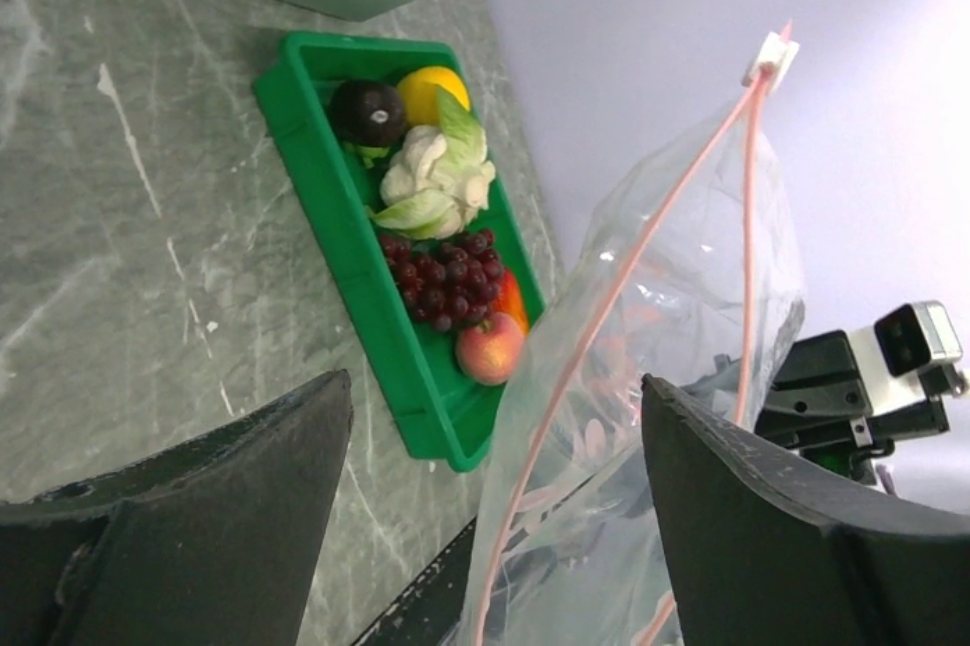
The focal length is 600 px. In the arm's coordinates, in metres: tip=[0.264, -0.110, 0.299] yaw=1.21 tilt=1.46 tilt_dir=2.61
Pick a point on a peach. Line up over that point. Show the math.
Peach: at (487, 347)
Where the gripper would land: (8, 494)
Gap right in the picture ~ 0.321 m
Gap up in the picture ~ 0.192 m
Picture right, in the arm's axes = (cos(yaw), sin(yaw)) = (cos(1.21), sin(1.21)) = (0.353, 0.936)
Picture up, in the arm's axes = (-sin(yaw), cos(yaw)) = (-0.936, 0.353)
Move = gap right * picture right + gap up * picture up = 0.321 * (0.353, 0.936) + 0.192 * (-0.936, 0.353) = (-0.066, 0.368) m
New position = tip + move = (0.264, -0.110) + (-0.066, 0.368) = (0.198, 0.258) m
Length of the move = sqrt((-0.066)**2 + 0.368**2) = 0.374 m
Lined up before moving (within 0.02 m)? 0.374 >= 0.02, so no
